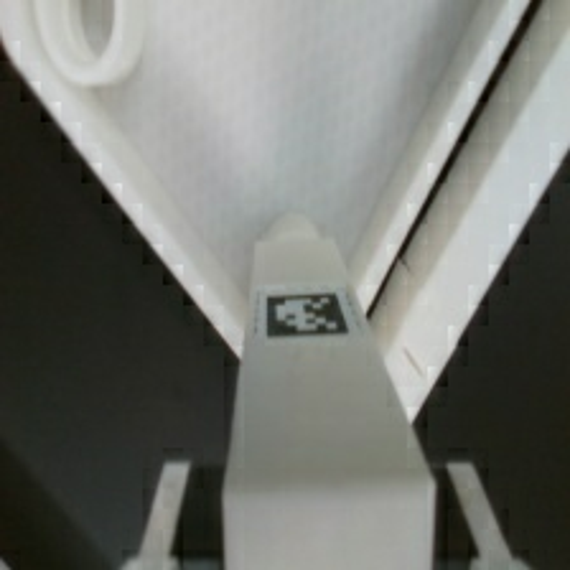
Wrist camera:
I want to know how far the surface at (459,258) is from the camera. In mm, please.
The camera is 165 mm from the surface at (459,258).
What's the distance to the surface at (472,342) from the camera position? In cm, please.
Around 20.1 cm.
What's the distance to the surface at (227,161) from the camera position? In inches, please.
Depth: 7.3 in.
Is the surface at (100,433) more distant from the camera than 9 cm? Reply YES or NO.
YES
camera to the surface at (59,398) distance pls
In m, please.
The camera is 0.201 m from the surface at (59,398).
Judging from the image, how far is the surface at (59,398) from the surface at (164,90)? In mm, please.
Approximately 102 mm.
